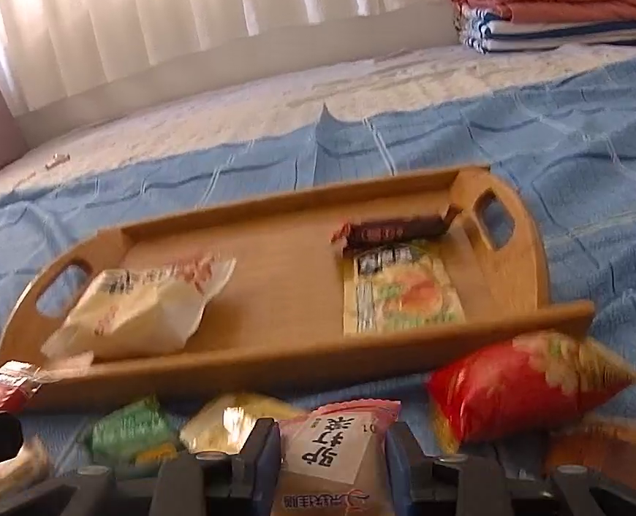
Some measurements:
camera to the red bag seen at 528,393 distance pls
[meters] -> 0.192 m.
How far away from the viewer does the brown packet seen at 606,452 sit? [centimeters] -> It's about 17.6 cm away.
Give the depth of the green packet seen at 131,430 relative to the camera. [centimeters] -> Depth: 23.8 cm.
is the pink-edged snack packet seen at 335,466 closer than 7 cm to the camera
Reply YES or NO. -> NO
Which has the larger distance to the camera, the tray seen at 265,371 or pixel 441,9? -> It's pixel 441,9.
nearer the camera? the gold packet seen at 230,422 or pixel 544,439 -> The nearer one is pixel 544,439.
